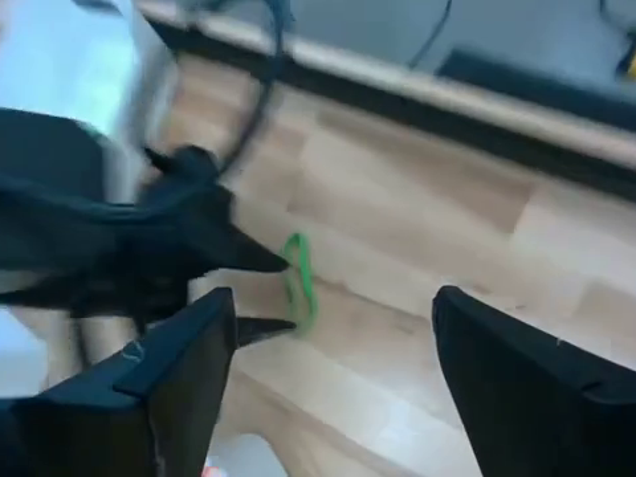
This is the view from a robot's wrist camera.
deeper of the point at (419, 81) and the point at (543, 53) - the point at (543, 53)
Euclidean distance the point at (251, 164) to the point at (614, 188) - 0.265 meters
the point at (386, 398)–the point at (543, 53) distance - 1.156 meters
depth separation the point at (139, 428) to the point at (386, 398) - 0.258 meters
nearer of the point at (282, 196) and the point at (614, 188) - the point at (614, 188)
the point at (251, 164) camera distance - 0.370 meters
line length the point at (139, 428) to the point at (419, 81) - 0.328 meters
